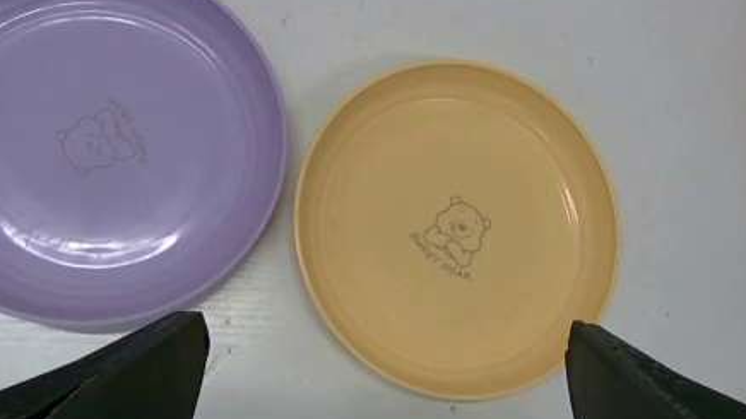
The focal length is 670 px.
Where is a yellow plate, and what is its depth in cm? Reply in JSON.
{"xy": [455, 226], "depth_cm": 40.7}
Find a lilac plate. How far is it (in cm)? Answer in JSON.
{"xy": [74, 139], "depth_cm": 35.5}
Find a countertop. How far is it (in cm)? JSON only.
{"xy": [683, 47], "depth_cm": 47.4}
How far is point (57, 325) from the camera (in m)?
0.333
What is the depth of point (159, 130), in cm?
36.7
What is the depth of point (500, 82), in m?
0.413
